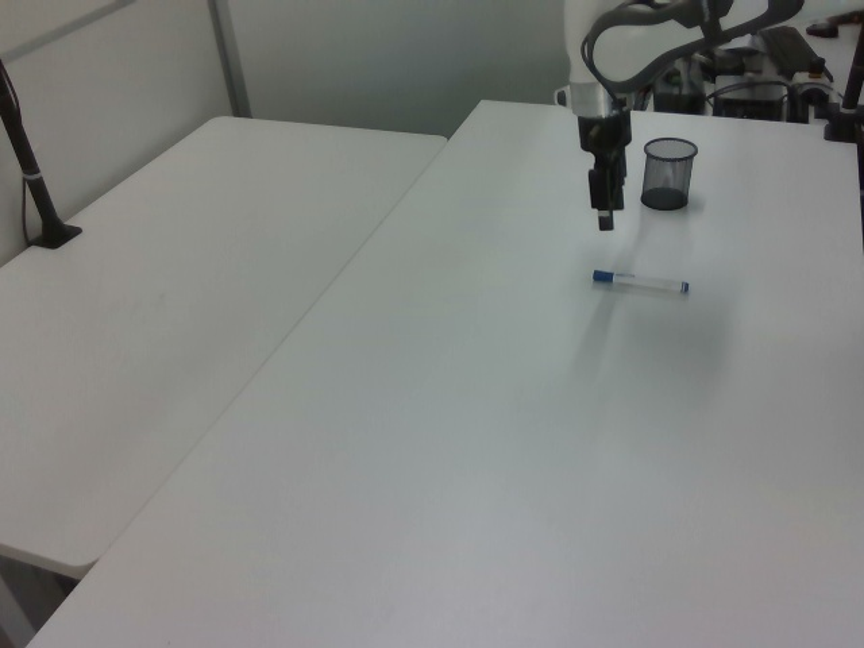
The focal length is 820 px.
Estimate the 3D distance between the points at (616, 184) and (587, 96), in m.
0.14
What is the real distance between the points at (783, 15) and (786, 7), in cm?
0.9
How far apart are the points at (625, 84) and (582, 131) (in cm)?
17.3
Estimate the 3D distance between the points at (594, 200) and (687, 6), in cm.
31.3
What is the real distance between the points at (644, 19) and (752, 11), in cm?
12.2
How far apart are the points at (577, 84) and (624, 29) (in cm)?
16.4
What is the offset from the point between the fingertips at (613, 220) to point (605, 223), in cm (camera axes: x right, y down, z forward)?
-2.2, 1.0, -4.6
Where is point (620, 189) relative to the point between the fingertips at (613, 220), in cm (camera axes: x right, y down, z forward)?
1.3, -4.9, 1.0
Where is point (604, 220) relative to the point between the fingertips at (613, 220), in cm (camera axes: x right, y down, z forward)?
-2.4, 0.6, -4.7
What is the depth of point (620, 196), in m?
1.28
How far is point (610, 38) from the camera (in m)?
1.00
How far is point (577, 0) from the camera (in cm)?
109.3
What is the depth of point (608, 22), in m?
1.00
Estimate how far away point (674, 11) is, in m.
0.96
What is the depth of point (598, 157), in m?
1.19
